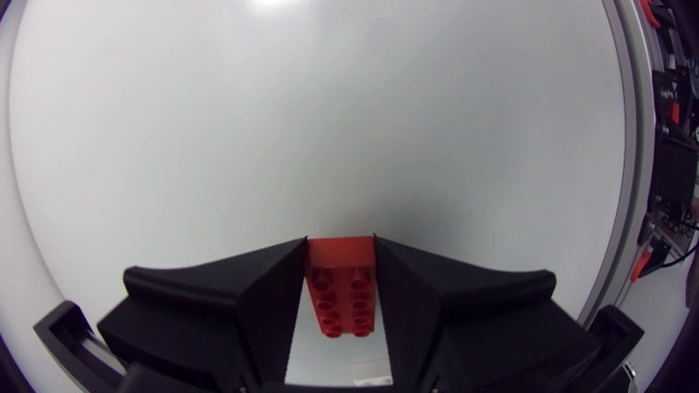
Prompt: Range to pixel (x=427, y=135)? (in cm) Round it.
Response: 11

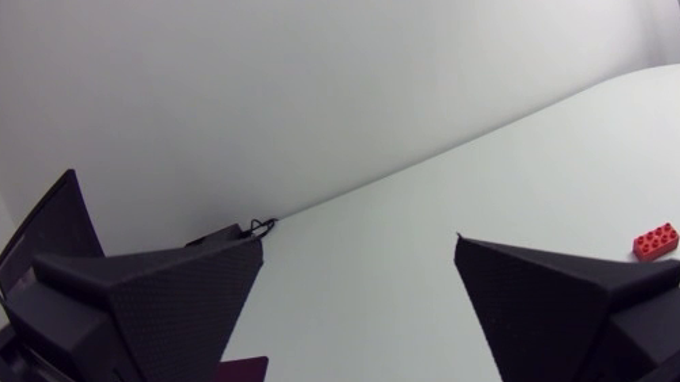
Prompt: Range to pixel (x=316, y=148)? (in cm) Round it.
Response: 84

